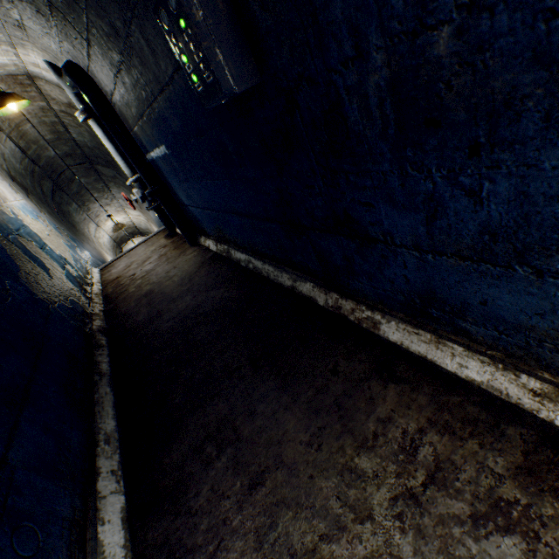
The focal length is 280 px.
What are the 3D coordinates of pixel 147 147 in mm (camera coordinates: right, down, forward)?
(-1545, -1545, 3264)

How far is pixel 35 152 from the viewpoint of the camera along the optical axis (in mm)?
5336

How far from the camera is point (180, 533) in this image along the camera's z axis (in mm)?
1227

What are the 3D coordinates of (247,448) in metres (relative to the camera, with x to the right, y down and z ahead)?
(-0.16, 0.85, 1.40)

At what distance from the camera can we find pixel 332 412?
4.45ft

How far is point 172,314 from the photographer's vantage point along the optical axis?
283 cm

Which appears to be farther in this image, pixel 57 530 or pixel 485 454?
pixel 57 530

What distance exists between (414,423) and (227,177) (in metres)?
1.85

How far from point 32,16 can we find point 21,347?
10.3 ft

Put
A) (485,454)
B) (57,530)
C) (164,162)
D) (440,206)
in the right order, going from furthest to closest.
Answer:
(164,162) → (57,530) → (485,454) → (440,206)

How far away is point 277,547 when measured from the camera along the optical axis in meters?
1.05

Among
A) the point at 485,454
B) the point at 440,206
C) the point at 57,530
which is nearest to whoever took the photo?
the point at 440,206

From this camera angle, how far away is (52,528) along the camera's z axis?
110cm

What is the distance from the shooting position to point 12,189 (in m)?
4.42

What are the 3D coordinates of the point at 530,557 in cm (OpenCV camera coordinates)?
(71, 79, 79)

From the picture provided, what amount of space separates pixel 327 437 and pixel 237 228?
6.19 ft

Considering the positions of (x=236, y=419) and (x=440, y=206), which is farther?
(x=236, y=419)

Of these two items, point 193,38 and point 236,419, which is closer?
point 193,38

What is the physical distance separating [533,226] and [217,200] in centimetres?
226

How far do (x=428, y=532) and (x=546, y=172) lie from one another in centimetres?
111

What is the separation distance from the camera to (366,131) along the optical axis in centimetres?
91

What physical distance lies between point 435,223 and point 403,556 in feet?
3.56

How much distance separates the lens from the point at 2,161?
470 cm
